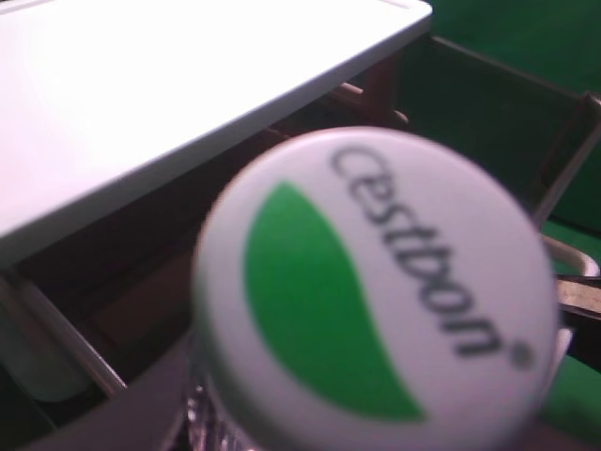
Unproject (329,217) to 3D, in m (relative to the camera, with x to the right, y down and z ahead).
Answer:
(0.004, 0.001, 0.065)

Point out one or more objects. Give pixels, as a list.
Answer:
- water bottle (376, 292)

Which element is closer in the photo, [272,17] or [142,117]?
[142,117]

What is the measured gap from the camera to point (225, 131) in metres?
0.233

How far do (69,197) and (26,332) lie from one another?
0.064 metres

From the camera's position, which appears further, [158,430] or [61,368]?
[61,368]

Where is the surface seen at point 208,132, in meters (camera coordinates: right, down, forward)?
(-0.045, -0.037, 0.224)

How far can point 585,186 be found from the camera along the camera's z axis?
1.817 feet

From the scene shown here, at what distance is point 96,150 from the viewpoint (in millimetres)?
207

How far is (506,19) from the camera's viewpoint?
0.496m

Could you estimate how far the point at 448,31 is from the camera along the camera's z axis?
21.34 inches

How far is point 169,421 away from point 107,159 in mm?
159

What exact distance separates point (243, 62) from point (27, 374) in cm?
20.2

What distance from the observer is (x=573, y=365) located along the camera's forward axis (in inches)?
18.04

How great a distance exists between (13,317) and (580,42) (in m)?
0.526

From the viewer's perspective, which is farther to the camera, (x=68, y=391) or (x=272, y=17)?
(x=272, y=17)

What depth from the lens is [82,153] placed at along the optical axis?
0.204 metres

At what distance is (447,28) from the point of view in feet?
1.772
